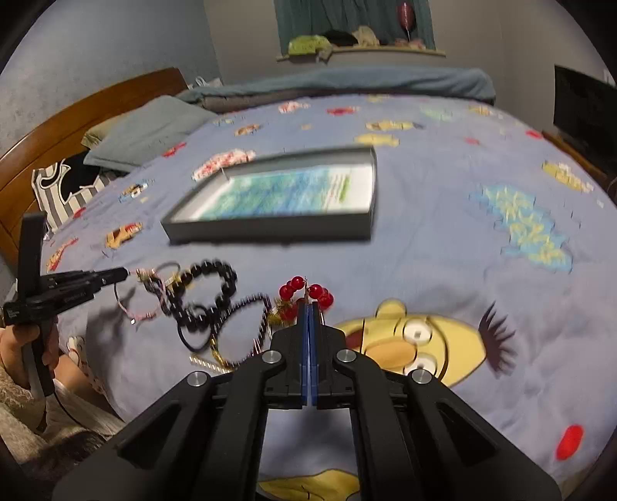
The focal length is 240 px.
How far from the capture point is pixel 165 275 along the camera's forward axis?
10.54 inches

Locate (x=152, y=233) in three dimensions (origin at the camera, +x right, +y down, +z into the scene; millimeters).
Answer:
(-272, -34, 359)

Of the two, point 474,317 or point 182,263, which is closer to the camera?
point 474,317

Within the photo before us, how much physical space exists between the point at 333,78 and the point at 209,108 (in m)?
0.742

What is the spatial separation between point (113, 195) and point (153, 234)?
469mm

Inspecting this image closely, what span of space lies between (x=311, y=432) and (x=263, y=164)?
405 mm

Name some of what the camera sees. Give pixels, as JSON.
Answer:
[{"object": "wooden headboard", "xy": [77, 115]}]

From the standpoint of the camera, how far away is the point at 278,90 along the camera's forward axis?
1043 mm

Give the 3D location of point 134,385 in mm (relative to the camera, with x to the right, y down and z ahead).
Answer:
(-181, 141, 173)

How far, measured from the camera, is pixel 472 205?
0.790ft

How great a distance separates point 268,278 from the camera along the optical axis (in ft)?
0.736

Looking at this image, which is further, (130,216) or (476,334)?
(130,216)

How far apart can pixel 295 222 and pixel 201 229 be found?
130 mm

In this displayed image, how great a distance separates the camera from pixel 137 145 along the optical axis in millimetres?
739

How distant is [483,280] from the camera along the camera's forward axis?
0.521ft

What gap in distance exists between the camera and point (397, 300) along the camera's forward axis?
17.5 cm

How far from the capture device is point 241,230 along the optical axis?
26.2 cm

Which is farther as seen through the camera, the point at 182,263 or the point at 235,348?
the point at 182,263
